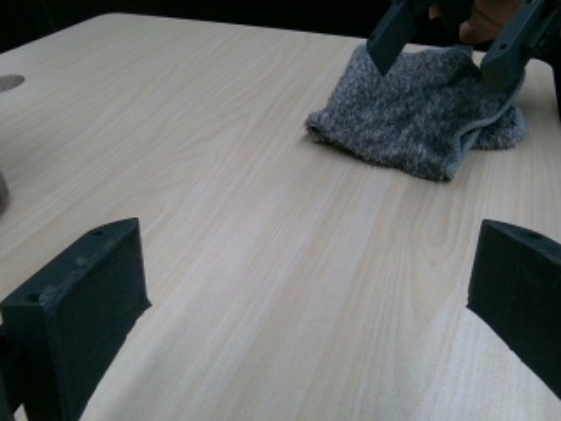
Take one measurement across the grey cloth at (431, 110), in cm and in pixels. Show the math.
Real size ≈ 14.0 cm
Endpoints: (339, 84), (523, 136)
Size in the image = √((523 − 339)² + (136 − 84)²) = 191 px
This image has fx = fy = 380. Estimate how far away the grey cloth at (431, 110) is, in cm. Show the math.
Distance = focal length × real size / size in the image = 380 × 14.0 / 191 = 27.9 cm
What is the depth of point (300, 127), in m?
0.31
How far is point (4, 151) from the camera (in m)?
0.30
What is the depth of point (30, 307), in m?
0.06
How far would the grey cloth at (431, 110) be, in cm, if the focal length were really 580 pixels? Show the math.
Distance = focal length × real size / size in the image = 580 × 14.0 / 191 = 42.5 cm
